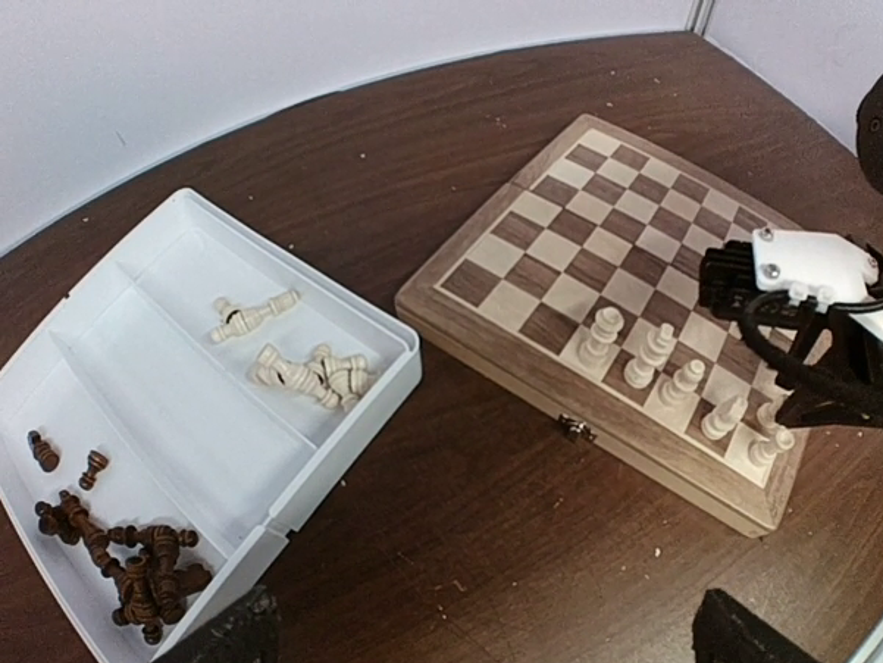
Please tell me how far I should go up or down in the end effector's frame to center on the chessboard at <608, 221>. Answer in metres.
up: 0.040
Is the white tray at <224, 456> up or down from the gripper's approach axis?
down
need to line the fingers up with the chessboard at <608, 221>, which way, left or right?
right
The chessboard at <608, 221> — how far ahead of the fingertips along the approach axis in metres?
0.316
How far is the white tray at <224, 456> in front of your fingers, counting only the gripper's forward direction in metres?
0.170
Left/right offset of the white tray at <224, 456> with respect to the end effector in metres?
left: 0.169
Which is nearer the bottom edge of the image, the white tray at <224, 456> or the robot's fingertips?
the robot's fingertips
